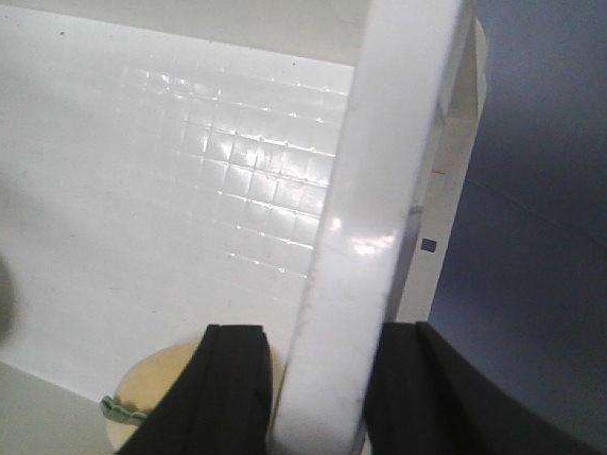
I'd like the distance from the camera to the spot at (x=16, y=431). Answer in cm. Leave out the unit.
33.7
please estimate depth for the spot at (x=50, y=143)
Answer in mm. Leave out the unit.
386
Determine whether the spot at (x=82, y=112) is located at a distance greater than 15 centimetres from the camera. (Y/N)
Y.
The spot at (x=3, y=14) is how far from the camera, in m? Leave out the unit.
0.391
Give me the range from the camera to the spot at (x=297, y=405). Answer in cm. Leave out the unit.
9.5
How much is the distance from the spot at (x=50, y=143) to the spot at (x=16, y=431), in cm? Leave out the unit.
19.5
